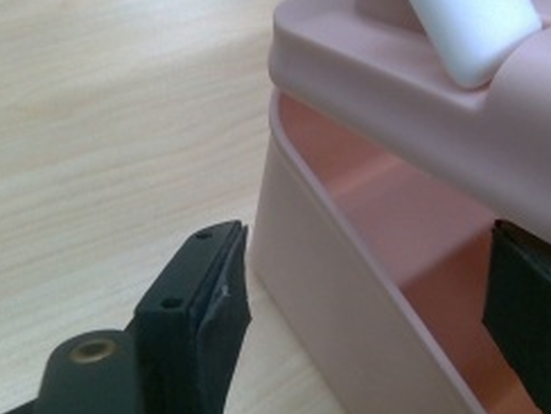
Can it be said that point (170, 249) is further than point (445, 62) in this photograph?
Yes

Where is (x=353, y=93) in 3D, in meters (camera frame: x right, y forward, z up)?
(0.019, 0.120, 0.028)

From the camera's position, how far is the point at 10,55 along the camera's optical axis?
300mm

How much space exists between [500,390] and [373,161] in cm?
14.4

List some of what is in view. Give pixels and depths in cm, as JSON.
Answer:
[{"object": "box wall", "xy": [339, 329], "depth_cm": 18.2}]

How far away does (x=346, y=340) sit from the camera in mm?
182

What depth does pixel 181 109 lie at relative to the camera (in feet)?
0.98

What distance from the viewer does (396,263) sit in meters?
0.27

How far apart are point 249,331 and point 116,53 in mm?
188

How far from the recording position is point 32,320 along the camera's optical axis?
9.27 inches

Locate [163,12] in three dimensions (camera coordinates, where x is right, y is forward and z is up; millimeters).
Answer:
(-72, 332, 126)

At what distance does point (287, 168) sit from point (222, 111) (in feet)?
0.52

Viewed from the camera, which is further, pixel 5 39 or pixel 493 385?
pixel 5 39

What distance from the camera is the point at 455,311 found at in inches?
10.31

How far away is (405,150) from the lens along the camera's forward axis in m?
0.12

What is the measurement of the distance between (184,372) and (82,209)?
0.21 m

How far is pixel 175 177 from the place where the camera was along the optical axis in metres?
0.28
